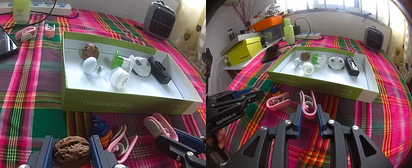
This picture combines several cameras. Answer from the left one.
(1) Could you estimate how far the spot at (x=192, y=107) is from the camera?
Solution: 22.0 cm
(2) Which would the camera see as farther away: the wrinkled brown walnut at pixel (x=72, y=152) or the spot at (x=58, y=60)?
Solution: the spot at (x=58, y=60)
(3) I'd like the distance from the camera to the spot at (x=117, y=4).
Solution: 62.8 cm
